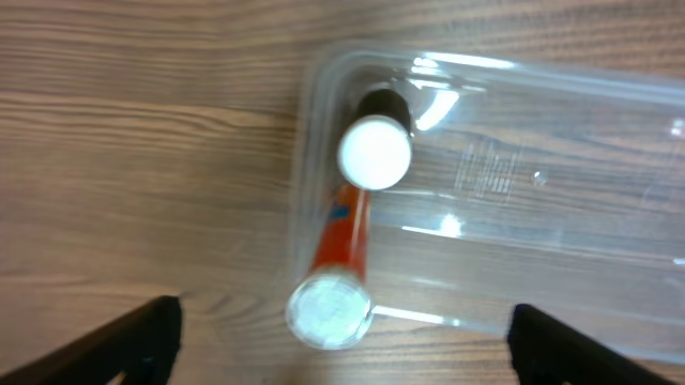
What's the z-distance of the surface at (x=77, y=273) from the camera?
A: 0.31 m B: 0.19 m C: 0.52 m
A
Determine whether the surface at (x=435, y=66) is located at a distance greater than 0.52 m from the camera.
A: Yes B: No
B
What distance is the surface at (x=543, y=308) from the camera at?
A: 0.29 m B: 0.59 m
A
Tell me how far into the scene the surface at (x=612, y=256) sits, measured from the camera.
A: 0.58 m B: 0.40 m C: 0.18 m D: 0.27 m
D
